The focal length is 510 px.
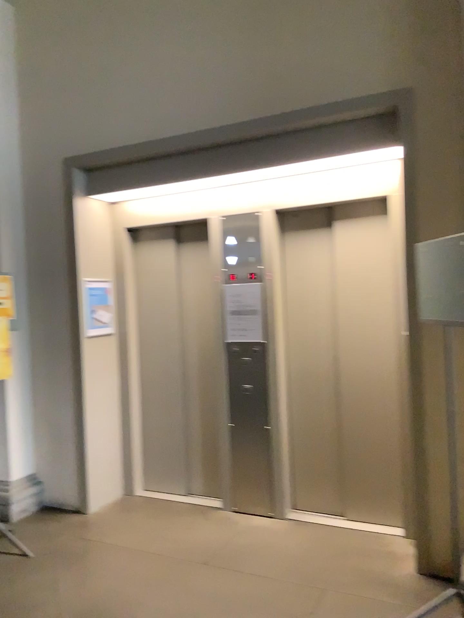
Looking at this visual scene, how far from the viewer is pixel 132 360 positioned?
4285 millimetres

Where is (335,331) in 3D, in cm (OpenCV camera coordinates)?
(74, 20, 362)

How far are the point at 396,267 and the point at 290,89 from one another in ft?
4.34

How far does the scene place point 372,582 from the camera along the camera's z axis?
9.16 feet

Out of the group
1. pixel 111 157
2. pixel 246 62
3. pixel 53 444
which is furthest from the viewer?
pixel 53 444

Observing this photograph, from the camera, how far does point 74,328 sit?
3.95m

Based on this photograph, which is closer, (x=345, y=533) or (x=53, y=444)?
(x=345, y=533)

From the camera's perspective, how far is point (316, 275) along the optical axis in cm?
368

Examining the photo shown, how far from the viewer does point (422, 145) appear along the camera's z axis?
2.82m

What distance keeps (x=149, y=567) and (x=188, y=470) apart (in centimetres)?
118

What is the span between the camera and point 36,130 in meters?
4.04

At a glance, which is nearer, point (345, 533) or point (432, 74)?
point (432, 74)

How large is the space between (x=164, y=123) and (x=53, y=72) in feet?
3.70

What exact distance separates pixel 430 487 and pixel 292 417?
1.11 meters

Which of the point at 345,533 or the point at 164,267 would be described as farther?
the point at 164,267

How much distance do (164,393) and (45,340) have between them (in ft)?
3.36

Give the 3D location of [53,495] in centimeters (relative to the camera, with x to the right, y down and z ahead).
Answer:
(-139, 151, 404)

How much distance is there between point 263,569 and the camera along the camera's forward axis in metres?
2.94

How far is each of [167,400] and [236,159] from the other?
6.55 feet

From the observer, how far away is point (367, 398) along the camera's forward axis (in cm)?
351

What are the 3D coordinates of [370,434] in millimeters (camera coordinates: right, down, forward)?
(945, 902, 3506)

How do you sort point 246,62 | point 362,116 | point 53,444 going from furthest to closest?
point 53,444 → point 246,62 → point 362,116

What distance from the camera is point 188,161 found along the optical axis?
11.7 ft
